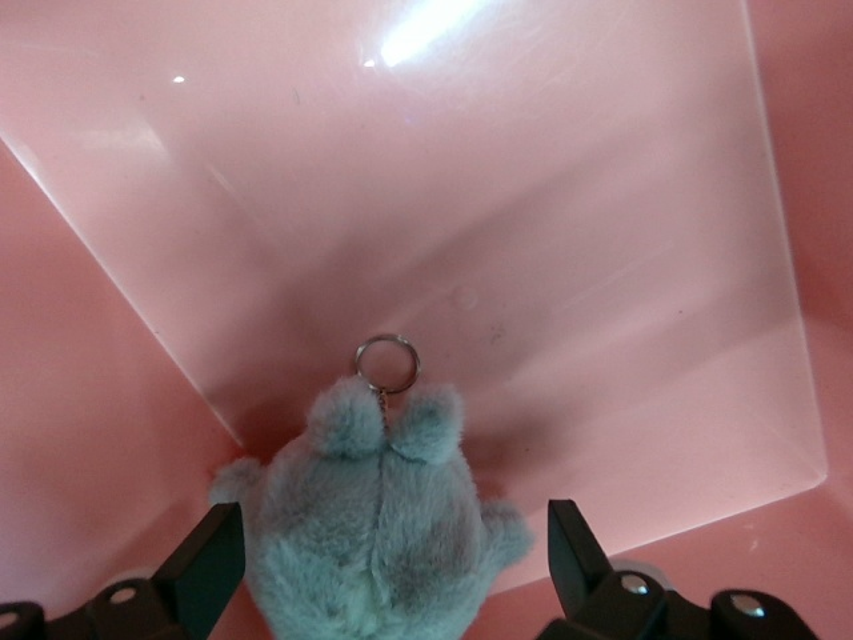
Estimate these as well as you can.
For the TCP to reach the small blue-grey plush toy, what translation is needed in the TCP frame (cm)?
Getting the fingertips onto the small blue-grey plush toy requires moving 0.5 cm left, 0.3 cm down and 1.4 cm back.
